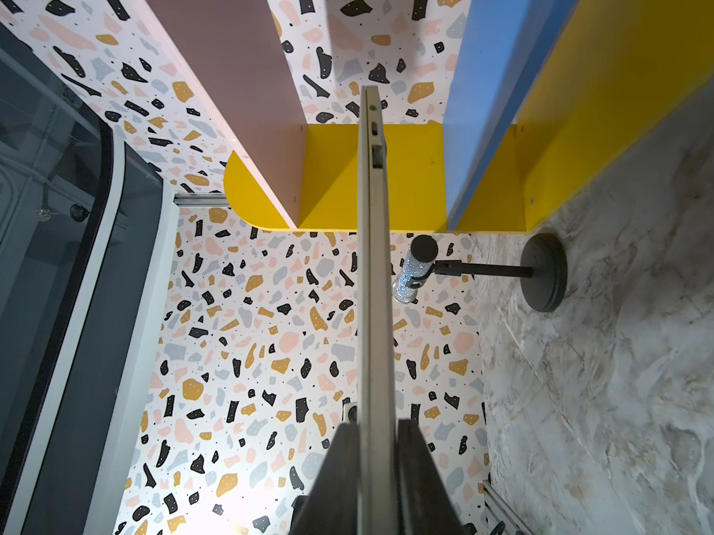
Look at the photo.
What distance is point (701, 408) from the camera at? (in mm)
209 millimeters
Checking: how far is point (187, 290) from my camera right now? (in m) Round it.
0.98 meters
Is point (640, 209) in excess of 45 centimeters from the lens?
no
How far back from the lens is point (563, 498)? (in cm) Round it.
39 centimeters
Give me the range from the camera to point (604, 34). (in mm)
305 millimeters
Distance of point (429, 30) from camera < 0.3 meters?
no
